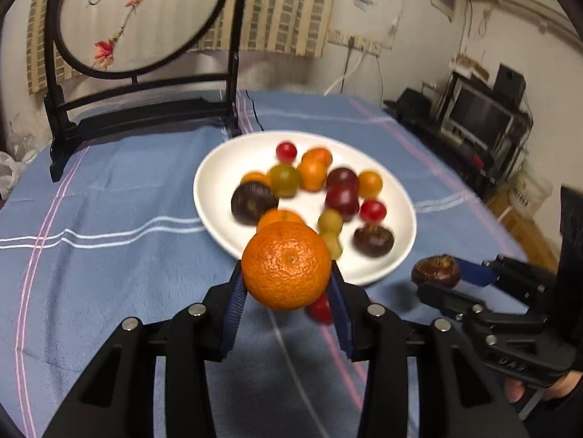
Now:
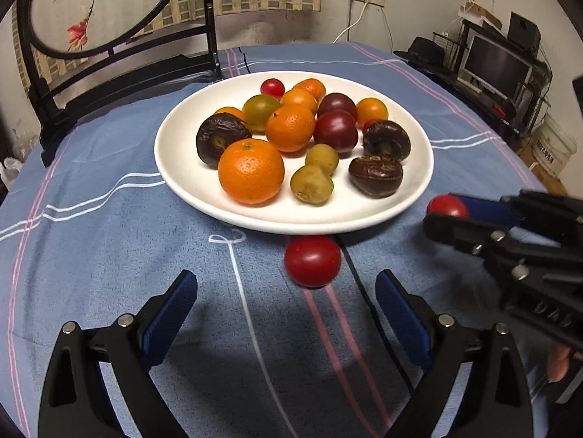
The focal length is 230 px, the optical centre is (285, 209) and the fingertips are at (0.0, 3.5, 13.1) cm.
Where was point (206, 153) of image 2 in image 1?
[239, 212]
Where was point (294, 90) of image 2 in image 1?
[308, 158]
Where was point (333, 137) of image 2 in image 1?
[341, 207]
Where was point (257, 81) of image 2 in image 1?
[273, 141]
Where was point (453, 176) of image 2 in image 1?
[432, 235]
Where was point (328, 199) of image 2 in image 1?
[338, 259]
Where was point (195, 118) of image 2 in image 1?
[220, 170]
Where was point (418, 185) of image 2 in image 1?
[405, 247]
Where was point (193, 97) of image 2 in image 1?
[218, 150]
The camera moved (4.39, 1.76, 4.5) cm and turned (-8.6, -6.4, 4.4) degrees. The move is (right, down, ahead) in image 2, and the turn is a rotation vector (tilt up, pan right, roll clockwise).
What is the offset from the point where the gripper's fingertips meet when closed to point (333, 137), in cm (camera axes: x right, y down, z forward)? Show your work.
In image 1: (341, 207)
Lens distortion: small
Corrected for the turn = (341, 207) rotated by (8.6, 6.4, -4.4) degrees = (368, 166)
Shift in x = 368 − 333 = 35 px
Pixels from centre = 368 − 285 = 83 px
Depth = (focal length × move right − pixels from centre × move ahead) / shift = (230 × 4.39 − 83 × 4.5) / 35 = (1009.7 − 373.5) / 35 = 636.2 / 35 = 18.2 cm
Right of the camera ≈ 4.0 cm
Down from the camera ≈ -6.0 cm
Offset = (right, down, depth) − fingertips = (4.0, -6.0, 18.2) − (0.0, 3.5, 13.1) = (4.0, -9.5, 5.1) cm
Would the fingertips close on that exact spot? no
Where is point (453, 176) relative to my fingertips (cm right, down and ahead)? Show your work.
In image 1: (432, 235)
Lens distortion: too large to triangulate
Estimated depth ≈ 19.7 cm
Right of the camera ≈ 18.1 cm
Down from the camera ≈ -3.6 cm
Offset = (right, down, depth) − fingertips = (18.1, -3.6, 19.7) − (0.0, 3.5, 13.1) = (18.1, -7.1, 6.6) cm
Would the fingertips close on that exact spot? no
